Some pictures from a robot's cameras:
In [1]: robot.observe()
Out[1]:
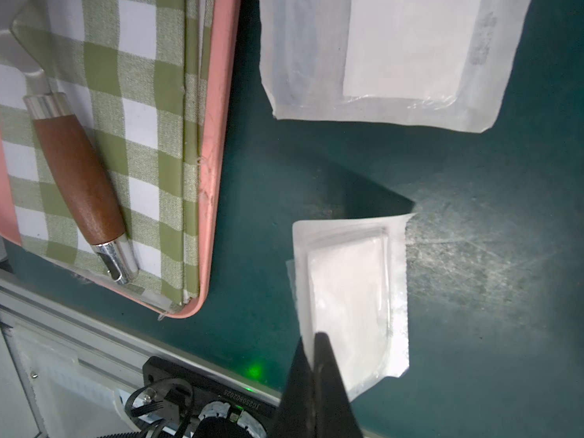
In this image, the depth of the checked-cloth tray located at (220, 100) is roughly 14.0 cm.
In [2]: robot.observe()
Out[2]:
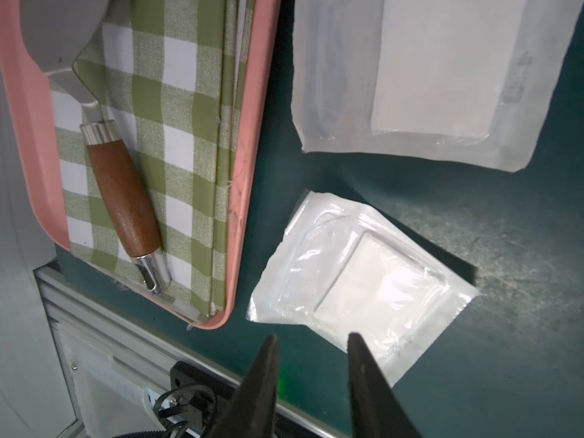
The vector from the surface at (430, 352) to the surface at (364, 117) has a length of 13.8 cm.
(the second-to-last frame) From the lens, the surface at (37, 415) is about 41.3 cm away.
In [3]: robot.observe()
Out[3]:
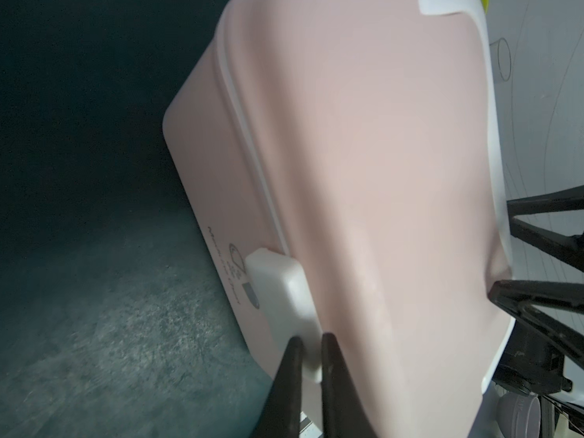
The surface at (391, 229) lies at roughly 9.4 cm from the camera.
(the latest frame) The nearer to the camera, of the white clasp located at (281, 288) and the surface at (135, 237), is the white clasp located at (281, 288).
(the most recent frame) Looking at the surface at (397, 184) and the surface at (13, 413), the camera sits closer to the surface at (397, 184).
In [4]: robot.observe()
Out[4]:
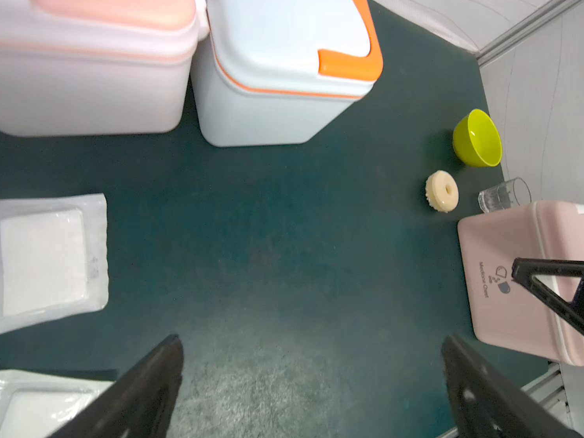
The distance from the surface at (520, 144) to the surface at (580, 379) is 49.7 cm.
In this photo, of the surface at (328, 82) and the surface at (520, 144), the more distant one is the surface at (520, 144).
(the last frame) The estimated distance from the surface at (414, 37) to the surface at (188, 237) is 59.5 cm.
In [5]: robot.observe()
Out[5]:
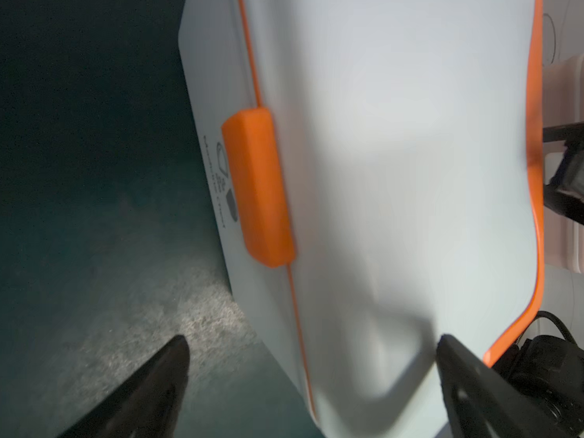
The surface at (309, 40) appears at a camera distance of 6.2 cm.
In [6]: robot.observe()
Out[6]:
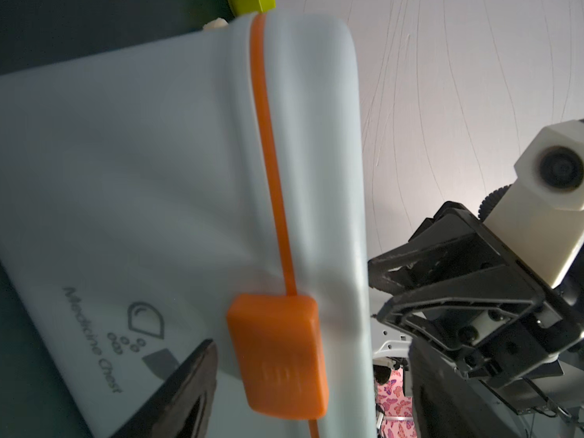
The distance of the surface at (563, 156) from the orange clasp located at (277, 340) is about 14.7 cm.
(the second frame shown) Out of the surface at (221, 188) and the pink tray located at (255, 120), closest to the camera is the pink tray located at (255, 120).
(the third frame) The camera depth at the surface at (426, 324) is 10.9 cm.
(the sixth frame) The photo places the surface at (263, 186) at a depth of 8.7 cm.
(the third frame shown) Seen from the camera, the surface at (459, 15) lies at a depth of 11.6 cm.
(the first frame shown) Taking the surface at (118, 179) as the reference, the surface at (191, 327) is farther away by 4.6 cm.
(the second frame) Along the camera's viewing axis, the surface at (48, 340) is 37.5 cm out.
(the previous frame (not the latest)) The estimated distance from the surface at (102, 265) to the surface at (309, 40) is 18.1 cm.
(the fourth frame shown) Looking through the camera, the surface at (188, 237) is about 28.8 cm away.
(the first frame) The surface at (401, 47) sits 10.8 cm from the camera.
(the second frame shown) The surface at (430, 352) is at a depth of 16.0 cm.
